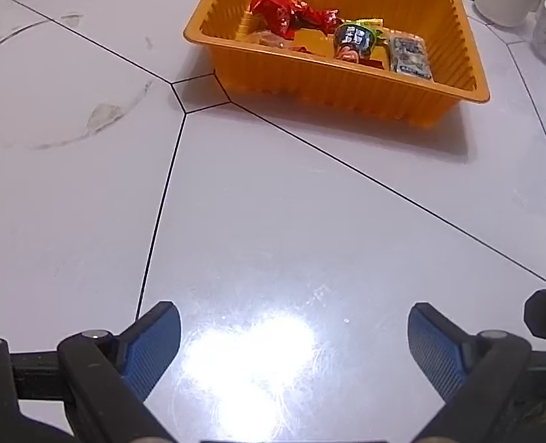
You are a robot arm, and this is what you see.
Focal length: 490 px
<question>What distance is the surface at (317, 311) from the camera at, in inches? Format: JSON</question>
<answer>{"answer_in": 13.4}</answer>
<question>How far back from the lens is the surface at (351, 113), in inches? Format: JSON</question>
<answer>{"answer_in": 18.0}</answer>
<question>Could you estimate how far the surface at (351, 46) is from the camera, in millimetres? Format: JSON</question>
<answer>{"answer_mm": 473}</answer>
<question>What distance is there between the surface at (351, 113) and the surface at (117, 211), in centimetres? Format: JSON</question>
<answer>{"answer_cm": 23.7}</answer>
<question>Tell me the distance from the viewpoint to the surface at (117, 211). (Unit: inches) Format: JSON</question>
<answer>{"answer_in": 14.5}</answer>
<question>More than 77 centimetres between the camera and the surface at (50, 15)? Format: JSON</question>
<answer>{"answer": false}</answer>
